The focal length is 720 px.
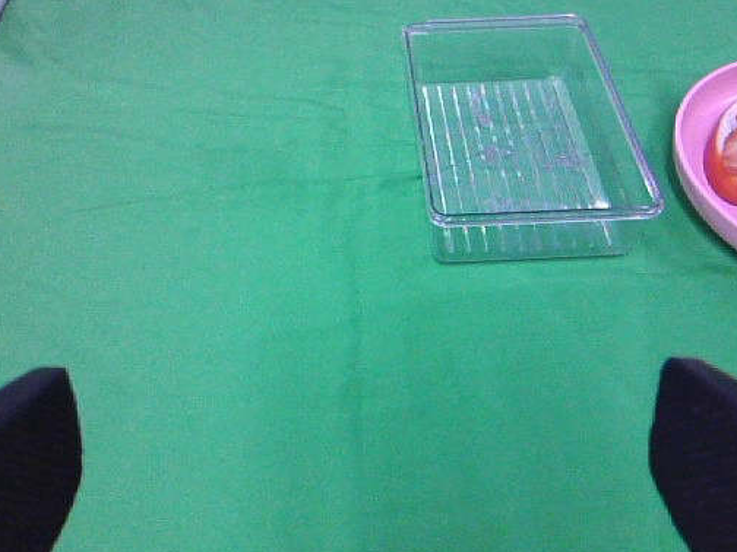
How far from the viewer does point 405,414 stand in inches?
15.24

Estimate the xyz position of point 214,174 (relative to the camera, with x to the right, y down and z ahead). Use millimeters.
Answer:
(-105, -69, 488)

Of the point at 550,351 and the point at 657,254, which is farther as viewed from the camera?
the point at 657,254

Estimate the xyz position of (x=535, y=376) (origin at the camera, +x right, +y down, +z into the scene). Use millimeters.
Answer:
(91, 54, 400)

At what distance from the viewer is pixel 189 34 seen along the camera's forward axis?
58.1cm

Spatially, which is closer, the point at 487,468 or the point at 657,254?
the point at 487,468

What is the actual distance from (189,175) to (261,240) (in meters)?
0.077

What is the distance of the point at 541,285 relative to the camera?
434 millimetres

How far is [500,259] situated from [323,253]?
0.358 feet

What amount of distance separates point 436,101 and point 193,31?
0.703 ft

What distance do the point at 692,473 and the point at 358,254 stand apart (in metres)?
0.343

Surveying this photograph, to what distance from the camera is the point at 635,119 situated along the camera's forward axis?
519mm

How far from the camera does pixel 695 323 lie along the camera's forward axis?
1.374ft

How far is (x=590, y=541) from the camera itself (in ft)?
1.150

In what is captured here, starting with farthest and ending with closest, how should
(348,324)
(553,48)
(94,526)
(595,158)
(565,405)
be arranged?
1. (553,48)
2. (595,158)
3. (348,324)
4. (565,405)
5. (94,526)

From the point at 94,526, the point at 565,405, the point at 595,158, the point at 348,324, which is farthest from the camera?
the point at 595,158

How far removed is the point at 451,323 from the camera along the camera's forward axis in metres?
0.419

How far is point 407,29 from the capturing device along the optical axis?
51.9 cm

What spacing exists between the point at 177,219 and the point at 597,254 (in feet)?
0.871

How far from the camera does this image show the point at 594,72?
1.611 feet

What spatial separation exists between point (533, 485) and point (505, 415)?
0.037m

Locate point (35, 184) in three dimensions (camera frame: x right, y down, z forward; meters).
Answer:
(-0.223, -0.062, 0.483)

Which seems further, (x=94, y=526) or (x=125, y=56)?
(x=125, y=56)
